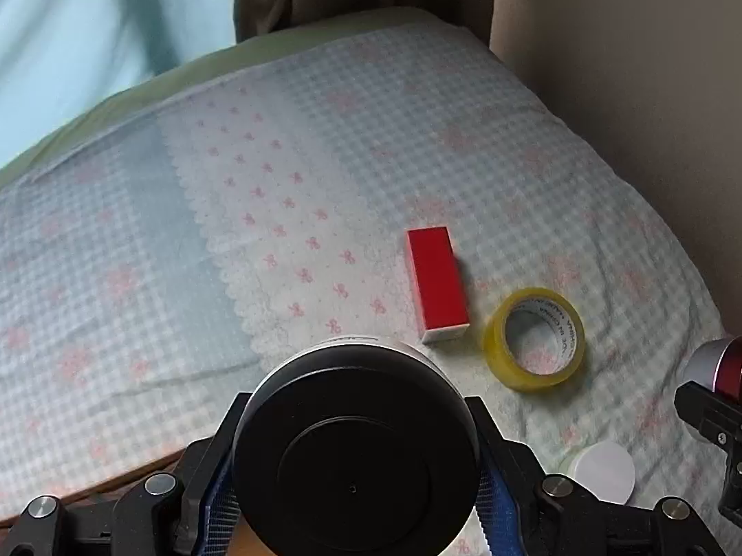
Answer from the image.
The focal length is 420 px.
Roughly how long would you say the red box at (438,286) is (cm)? 10.9 cm
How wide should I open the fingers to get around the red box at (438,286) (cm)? 4.8 cm
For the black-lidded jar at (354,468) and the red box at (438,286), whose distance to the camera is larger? The red box
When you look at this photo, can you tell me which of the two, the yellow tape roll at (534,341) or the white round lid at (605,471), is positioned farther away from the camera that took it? The yellow tape roll
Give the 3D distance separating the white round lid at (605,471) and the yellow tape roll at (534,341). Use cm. 15.1 cm
